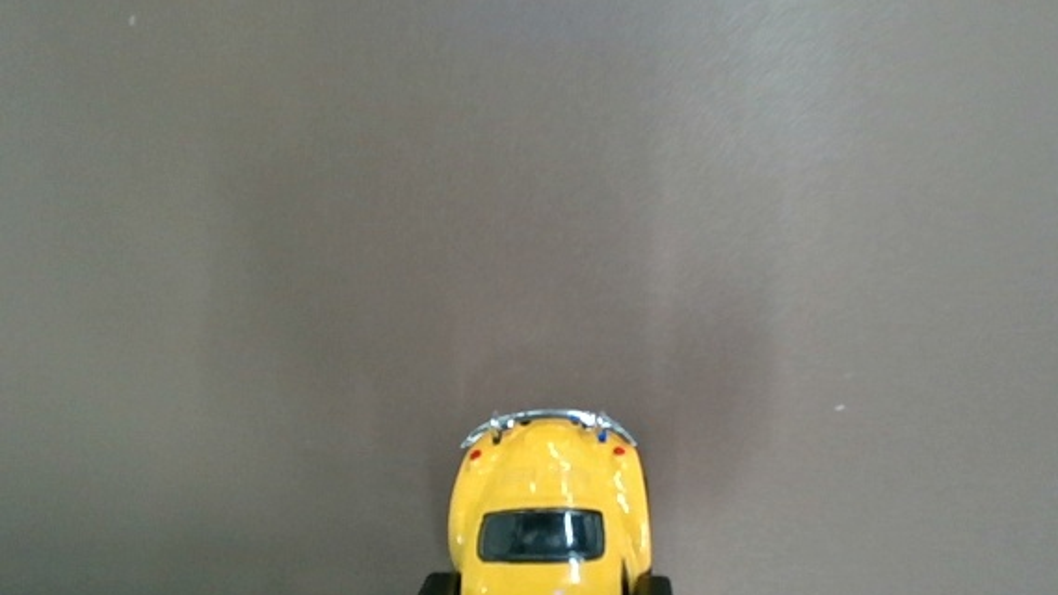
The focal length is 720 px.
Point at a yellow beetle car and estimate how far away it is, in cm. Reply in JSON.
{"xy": [551, 549], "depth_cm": 14.4}
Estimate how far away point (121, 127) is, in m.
0.18
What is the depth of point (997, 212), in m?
0.18
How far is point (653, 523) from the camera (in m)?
0.18
